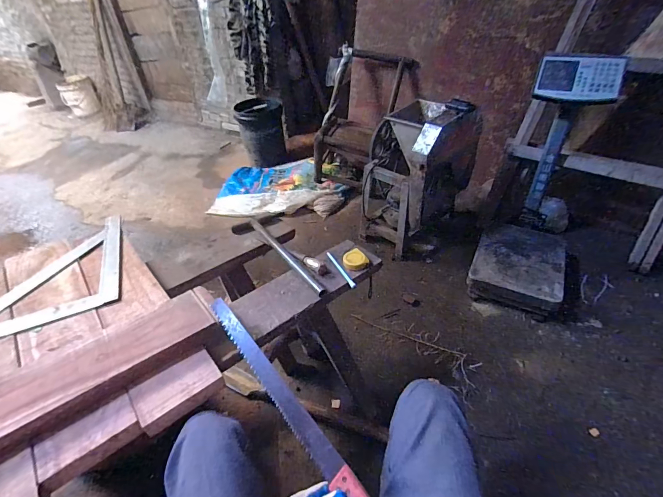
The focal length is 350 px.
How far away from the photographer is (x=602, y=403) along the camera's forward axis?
3.485ft

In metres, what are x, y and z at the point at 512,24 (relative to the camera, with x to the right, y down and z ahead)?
(0.801, -0.993, 1.534)

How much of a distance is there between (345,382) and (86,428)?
2.279ft

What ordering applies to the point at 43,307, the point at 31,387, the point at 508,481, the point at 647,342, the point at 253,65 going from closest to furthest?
1. the point at 31,387
2. the point at 43,307
3. the point at 508,481
4. the point at 647,342
5. the point at 253,65

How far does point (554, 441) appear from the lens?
3.039ft

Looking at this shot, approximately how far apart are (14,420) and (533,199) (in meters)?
1.698

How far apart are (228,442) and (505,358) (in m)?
0.971

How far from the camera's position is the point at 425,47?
5.853 feet

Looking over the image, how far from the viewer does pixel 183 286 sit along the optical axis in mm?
839

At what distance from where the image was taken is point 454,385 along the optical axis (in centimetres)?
108.7

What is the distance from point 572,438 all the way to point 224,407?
99.3 centimetres

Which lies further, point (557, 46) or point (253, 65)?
point (253, 65)

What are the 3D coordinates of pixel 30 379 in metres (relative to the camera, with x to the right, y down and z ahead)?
(-0.490, 0.213, 0.564)

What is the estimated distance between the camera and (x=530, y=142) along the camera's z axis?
1470mm

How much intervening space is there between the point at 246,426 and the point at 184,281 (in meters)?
0.535

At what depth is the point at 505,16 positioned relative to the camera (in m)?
1.540

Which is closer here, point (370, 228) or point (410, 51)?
point (370, 228)

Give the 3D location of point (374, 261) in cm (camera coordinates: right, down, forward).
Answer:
(11.1, 3.4, 88.6)

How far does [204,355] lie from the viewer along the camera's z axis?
63.0cm

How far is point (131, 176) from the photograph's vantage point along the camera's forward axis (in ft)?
8.155

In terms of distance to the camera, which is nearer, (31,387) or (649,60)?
(31,387)

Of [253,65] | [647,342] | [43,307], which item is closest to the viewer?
[43,307]

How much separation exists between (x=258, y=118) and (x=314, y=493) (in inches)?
83.11
